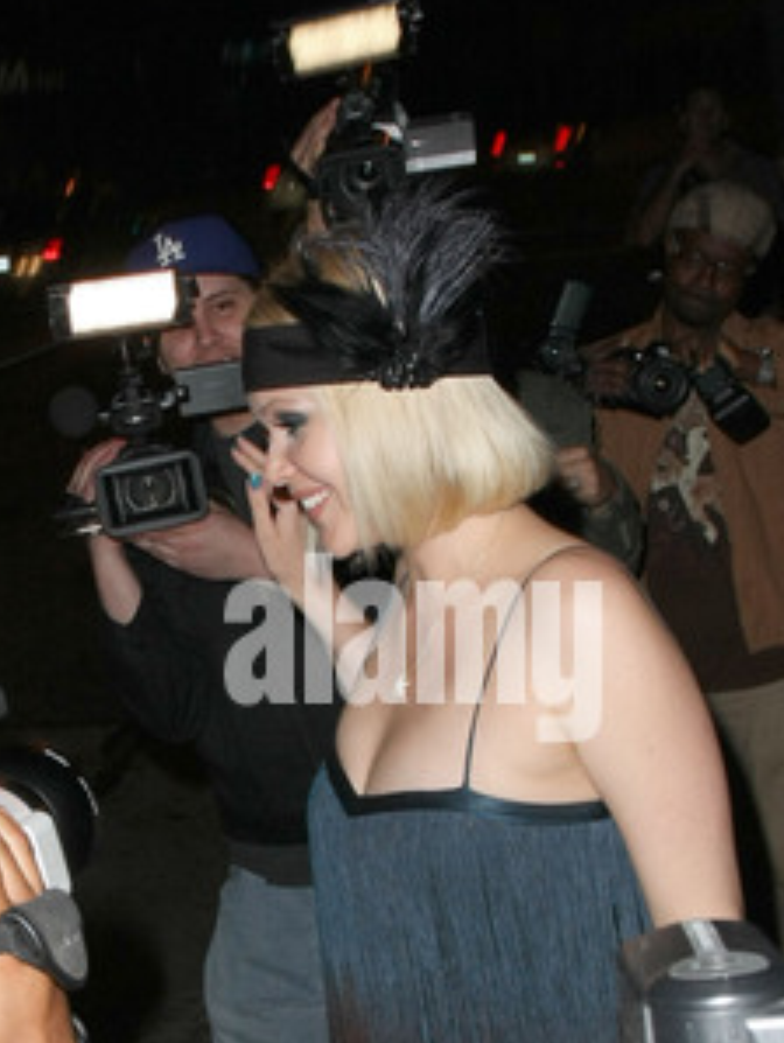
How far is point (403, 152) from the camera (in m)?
3.273
